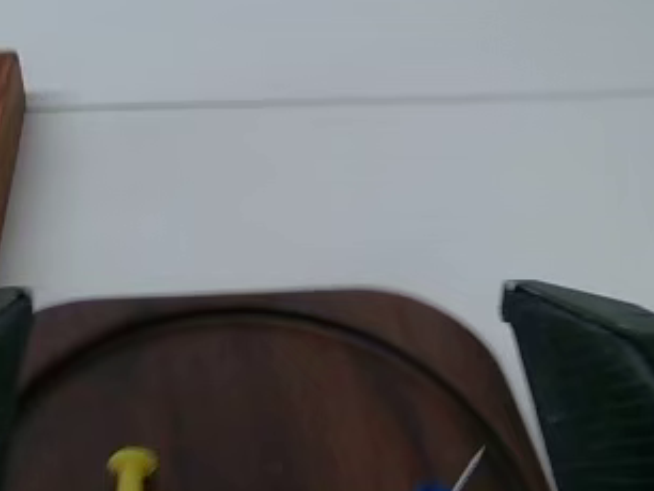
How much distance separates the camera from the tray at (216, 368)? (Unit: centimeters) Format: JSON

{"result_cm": 14.9}

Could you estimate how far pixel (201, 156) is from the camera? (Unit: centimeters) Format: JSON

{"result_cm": 19.5}

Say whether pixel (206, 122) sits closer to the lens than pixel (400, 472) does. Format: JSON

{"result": false}

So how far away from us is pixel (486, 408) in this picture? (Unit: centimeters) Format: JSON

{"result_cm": 15.0}

